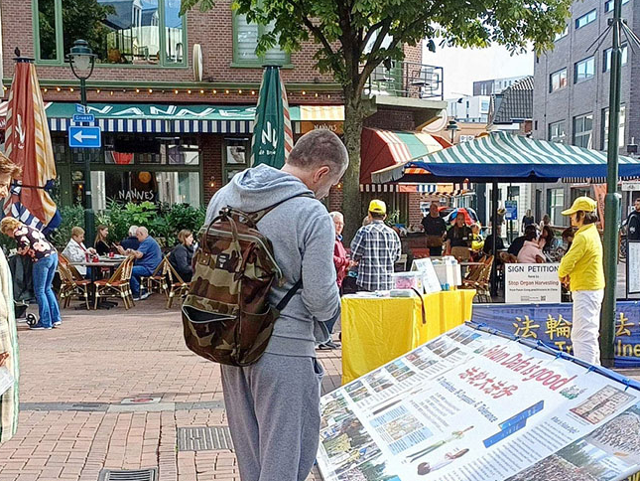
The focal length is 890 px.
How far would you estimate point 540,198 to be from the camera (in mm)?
53395

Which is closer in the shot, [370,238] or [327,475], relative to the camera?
[327,475]

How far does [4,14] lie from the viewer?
72.9ft

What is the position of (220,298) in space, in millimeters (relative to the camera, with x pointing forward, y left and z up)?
(3484, 385, -227)

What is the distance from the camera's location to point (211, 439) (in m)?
6.30

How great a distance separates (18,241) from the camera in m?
11.9

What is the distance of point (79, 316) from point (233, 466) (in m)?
8.67

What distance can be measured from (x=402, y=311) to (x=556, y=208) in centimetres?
4416

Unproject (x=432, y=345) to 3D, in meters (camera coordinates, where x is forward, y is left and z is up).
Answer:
(6.24, -0.80, -0.74)

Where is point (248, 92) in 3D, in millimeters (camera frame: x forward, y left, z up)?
(22345, 1751, 3634)

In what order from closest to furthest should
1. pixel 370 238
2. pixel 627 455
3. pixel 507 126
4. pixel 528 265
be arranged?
pixel 627 455 → pixel 370 238 → pixel 528 265 → pixel 507 126

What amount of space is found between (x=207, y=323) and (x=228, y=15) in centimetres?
1991

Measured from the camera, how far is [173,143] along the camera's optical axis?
890 inches

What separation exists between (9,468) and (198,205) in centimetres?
1717

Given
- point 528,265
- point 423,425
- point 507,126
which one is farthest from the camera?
point 507,126

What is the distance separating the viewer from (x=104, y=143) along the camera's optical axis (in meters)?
22.3

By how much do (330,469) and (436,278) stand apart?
12.5 ft

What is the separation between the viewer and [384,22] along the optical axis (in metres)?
17.4

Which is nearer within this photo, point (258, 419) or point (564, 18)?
point (258, 419)

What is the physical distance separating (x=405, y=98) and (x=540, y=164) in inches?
462

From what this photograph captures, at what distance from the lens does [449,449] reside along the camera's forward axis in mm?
4413

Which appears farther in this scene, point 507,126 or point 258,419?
point 507,126

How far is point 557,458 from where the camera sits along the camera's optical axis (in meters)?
3.76
